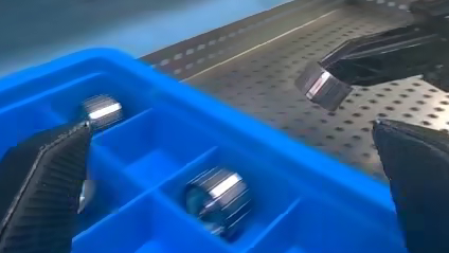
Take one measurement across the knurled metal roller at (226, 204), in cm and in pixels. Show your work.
Actual span ≈ 3.4 cm
Edge pixels: (196, 177), (244, 220)
Span in pixels = √((244 − 196)² + (220 − 177)²) = 64 px
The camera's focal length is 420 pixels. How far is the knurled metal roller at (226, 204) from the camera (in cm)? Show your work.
Distance = focal length × actual span ÷ span in pixels = 420 × 3.4 ÷ 64 = 22.3 cm
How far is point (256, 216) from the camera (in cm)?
23.0
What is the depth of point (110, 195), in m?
0.232
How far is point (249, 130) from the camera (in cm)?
22.5
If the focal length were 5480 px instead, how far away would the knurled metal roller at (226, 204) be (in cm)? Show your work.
Distance = focal length × actual span ÷ span in pixels = 5480 × 3.4 ÷ 64 = 291.1 cm
